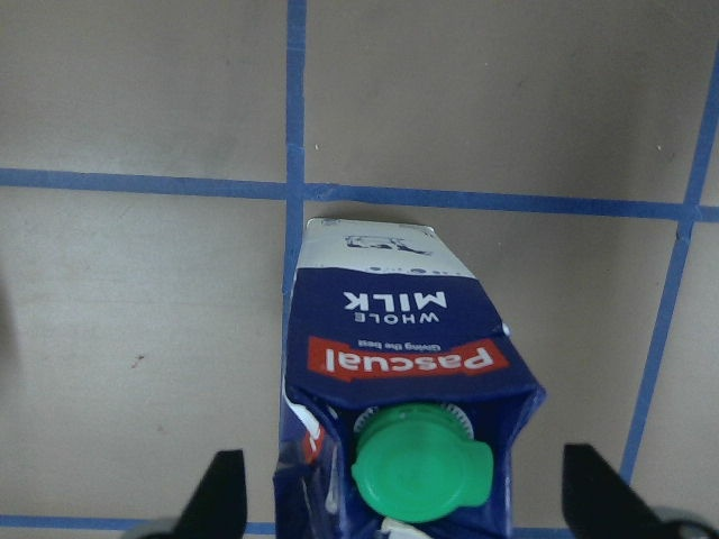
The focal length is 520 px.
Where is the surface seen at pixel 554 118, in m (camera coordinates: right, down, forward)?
(0.108, -0.085, 0.294)

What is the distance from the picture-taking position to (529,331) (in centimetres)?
33.2

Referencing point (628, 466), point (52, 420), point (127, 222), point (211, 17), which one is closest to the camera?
point (211, 17)

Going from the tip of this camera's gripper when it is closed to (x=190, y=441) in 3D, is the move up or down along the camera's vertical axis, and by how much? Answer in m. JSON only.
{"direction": "down", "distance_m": 0.056}

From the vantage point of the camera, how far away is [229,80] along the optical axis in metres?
0.282

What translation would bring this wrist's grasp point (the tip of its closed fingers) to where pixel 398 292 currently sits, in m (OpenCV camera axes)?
(0.002, -0.049, 0.030)

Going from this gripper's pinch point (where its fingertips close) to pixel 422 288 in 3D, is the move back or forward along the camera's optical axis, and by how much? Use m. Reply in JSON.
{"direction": "forward", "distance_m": 0.033}

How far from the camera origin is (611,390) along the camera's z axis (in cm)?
34.6

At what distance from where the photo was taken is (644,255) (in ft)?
1.049

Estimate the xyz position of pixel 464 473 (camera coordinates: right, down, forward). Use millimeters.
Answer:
(26, 51, 132)

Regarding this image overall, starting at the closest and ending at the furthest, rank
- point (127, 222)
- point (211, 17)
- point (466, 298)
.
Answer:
point (466, 298), point (211, 17), point (127, 222)

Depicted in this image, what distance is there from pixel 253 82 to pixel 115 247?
0.125 m

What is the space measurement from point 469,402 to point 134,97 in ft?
0.805

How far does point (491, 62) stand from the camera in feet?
0.934

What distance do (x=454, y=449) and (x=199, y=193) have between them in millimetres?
223

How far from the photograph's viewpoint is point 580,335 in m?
0.333

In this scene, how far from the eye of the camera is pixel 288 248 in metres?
0.310

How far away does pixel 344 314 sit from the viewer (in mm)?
175

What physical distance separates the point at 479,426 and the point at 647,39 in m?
0.254

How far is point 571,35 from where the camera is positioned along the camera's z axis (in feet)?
0.925

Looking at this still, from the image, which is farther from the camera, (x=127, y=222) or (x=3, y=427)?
(x=3, y=427)

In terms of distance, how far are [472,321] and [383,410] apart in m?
0.052

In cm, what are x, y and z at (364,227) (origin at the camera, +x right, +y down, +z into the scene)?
(0.1, -2.3, 27.9)

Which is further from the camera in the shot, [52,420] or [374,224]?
[52,420]

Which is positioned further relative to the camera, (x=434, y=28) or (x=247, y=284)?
(x=247, y=284)

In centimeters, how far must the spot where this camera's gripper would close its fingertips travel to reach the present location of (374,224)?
16.0
